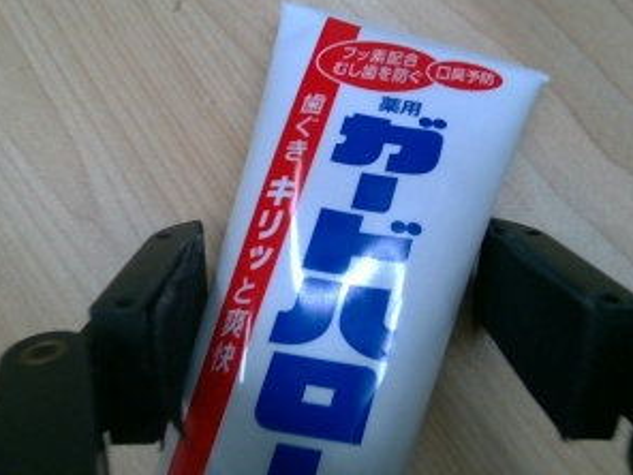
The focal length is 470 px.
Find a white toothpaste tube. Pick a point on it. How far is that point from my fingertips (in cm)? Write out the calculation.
Where the fingertips would meet: at (339, 245), depth: about 11.2 cm
White toothpaste tube: at (353, 176), depth: about 8.1 cm
Ahead = object depth - fingertip depth = 8.1 - 11.2 = -3.1 cm
Right of the fingertips: about 0.0 cm
Down from the fingertips: about -1.4 cm
Distance = sqrt(ahead^2 + right^2 + down^2) = sqrt((-3.1)^2 + 0.0^2 + (-1.4)^2) = 3.4 cm
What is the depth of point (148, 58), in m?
0.116
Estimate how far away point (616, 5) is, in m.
0.117
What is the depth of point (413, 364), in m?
0.077
